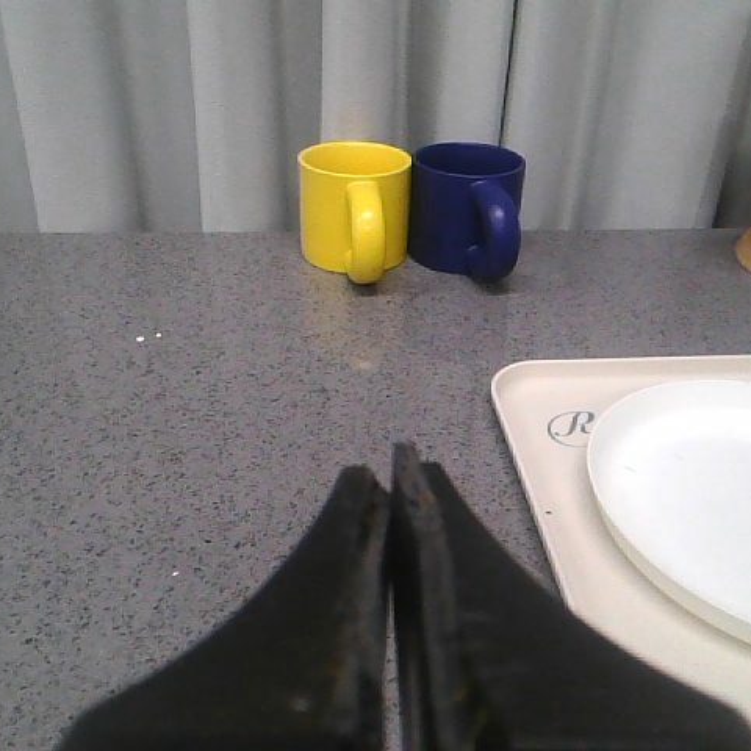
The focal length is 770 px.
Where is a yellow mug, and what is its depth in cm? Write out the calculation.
Position in the image: (352, 180)
Edges: (301, 212), (407, 212)
Span in pixels = 407 - 301 = 106 px
Real span ~ 8.3 cm
Distance = focal length * real span / span in pixels = 770 * 8.3 / 106 = 60.3 cm
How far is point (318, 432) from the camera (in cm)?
42.4
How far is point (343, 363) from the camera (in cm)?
48.5
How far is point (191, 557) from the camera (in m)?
0.343
